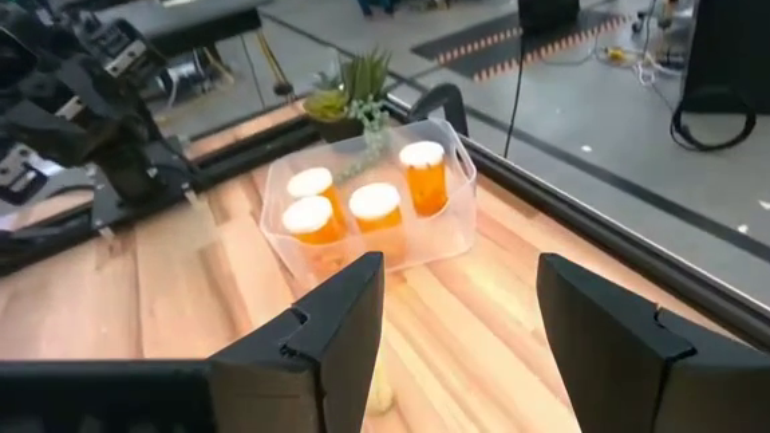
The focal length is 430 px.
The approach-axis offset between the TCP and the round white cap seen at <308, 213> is 27 cm.
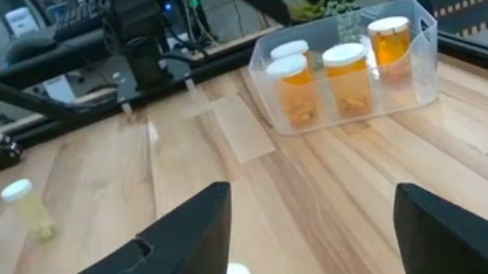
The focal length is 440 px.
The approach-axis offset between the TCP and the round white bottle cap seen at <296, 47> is 43 cm.
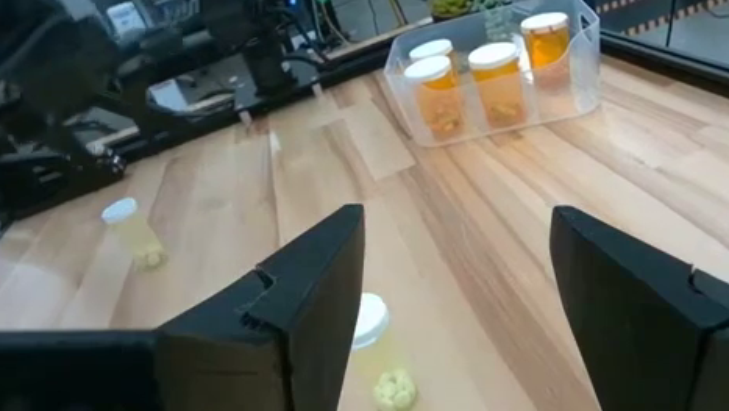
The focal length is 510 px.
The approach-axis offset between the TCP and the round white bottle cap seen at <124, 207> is 28 cm.
